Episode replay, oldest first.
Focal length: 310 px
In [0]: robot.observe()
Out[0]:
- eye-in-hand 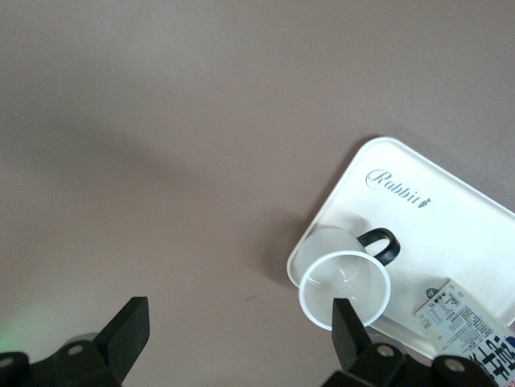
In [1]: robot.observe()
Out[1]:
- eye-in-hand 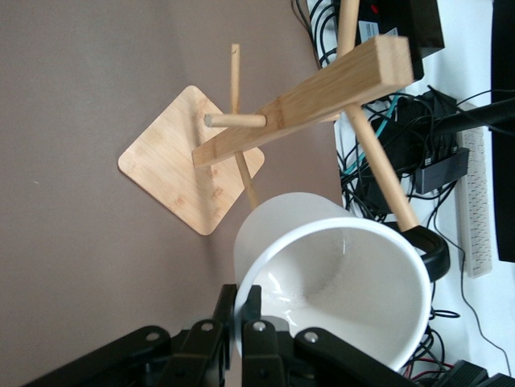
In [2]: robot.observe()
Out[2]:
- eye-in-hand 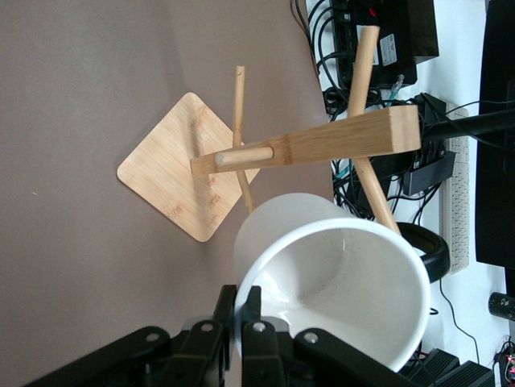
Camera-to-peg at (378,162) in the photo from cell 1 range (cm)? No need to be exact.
17 centimetres

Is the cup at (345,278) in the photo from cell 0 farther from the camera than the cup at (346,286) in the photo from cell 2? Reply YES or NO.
YES

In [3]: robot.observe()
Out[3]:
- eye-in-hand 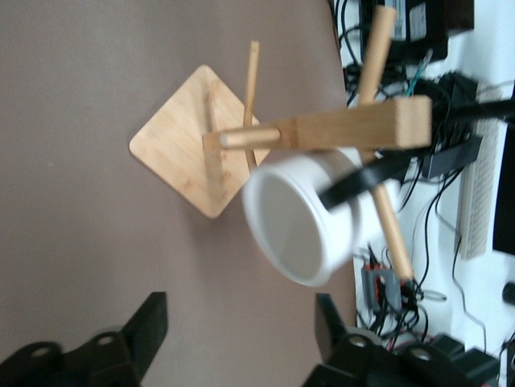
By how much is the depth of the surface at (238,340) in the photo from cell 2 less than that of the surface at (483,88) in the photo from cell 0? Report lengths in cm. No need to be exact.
22 centimetres

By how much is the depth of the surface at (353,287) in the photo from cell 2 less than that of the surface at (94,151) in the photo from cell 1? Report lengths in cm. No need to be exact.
20 centimetres

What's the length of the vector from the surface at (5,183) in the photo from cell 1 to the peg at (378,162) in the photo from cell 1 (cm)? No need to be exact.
40 centimetres

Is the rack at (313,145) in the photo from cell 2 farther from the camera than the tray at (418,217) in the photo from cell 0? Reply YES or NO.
NO

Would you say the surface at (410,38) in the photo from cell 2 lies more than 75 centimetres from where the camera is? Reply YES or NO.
NO

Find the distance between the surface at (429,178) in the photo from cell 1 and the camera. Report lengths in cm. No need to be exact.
68 centimetres

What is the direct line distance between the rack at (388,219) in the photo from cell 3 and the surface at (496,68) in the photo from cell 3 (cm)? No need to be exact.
85 centimetres

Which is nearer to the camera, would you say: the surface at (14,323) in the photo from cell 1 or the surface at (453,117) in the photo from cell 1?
the surface at (14,323) in the photo from cell 1

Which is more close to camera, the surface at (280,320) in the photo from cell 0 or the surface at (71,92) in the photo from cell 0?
the surface at (71,92) in the photo from cell 0

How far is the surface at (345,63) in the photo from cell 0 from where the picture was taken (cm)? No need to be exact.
36 centimetres

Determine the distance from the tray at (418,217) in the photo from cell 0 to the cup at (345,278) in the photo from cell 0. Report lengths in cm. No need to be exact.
12 centimetres

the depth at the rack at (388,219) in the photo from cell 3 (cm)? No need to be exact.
18 centimetres

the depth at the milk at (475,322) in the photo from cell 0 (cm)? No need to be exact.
36 centimetres

